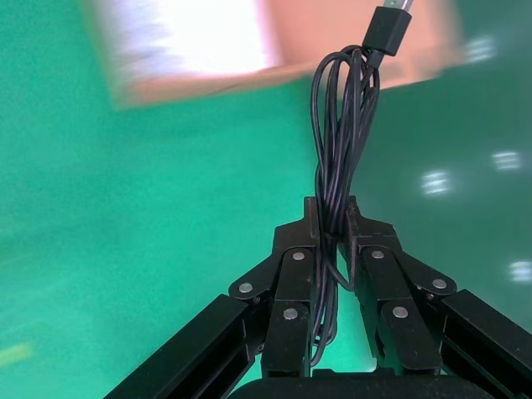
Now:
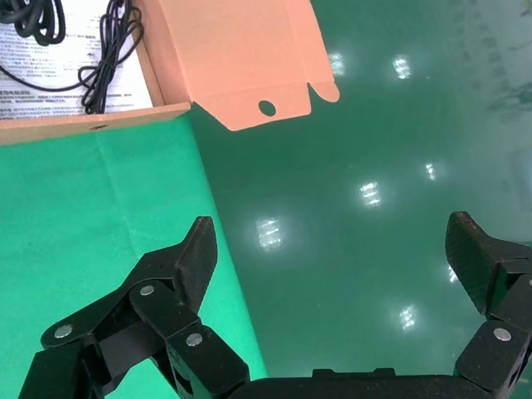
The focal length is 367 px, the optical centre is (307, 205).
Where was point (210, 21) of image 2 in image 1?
out of view
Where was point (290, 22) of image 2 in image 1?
out of view
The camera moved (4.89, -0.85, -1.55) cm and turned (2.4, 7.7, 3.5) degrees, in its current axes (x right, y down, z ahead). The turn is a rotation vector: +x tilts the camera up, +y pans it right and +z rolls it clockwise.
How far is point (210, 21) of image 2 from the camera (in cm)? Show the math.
In image 1: out of view, so can't triangulate
Depth by eye ≈ 47.9 cm
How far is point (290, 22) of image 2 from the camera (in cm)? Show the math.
In image 1: out of view, so can't triangulate
Depth by eye ≈ 59.3 cm
